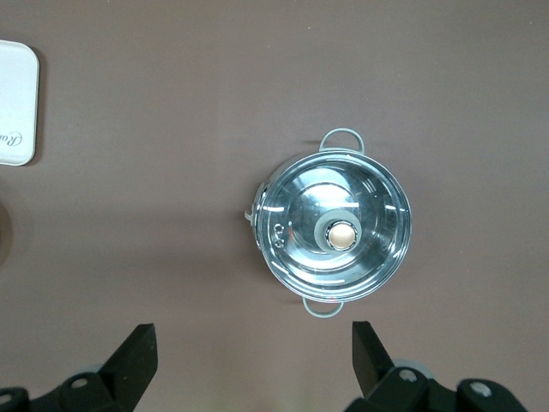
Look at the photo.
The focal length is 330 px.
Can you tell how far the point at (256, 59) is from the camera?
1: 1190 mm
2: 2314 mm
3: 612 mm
3
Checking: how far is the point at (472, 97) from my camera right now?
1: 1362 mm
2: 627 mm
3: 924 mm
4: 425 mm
2
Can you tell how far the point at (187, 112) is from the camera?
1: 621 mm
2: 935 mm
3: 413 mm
1
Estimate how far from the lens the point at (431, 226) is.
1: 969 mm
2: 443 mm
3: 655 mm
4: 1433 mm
3
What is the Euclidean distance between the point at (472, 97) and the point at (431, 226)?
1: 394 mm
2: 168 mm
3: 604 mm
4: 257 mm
4
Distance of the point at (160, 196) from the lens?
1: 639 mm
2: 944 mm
1
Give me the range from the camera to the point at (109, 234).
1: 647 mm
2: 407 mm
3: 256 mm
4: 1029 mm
1
